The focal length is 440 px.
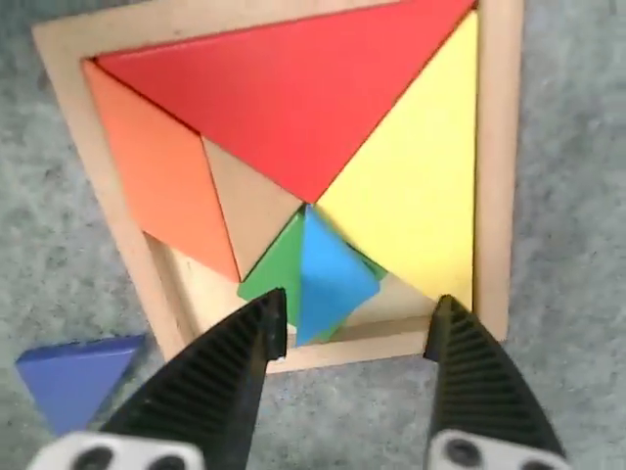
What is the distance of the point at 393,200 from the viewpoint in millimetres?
140

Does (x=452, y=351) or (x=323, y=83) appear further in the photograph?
(x=323, y=83)

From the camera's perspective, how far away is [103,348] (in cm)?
16.3

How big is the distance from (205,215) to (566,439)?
18.7 centimetres

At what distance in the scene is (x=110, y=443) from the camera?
0.236 ft

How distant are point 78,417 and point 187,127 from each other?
0.413ft

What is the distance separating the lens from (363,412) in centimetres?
18.9

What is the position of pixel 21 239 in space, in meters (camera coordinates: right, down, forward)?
(-0.096, 0.003, 0.150)

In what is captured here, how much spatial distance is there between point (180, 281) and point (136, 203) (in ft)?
0.109

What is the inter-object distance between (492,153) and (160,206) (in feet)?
0.333

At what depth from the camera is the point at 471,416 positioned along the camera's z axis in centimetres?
8.4

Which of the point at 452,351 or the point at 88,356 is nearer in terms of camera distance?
the point at 452,351

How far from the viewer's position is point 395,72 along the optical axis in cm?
12.3

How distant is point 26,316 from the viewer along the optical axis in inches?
6.41

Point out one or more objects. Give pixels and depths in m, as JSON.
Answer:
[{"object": "big red triangle", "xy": [294, 109], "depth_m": 0.126}, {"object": "pale wood-coloured triangle", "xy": [249, 206], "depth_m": 0.138}, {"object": "big yellow triangle", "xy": [421, 196], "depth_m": 0.140}]

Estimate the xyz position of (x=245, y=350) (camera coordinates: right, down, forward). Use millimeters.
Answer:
(-14, 28, 101)

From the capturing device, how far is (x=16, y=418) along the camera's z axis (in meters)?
0.184
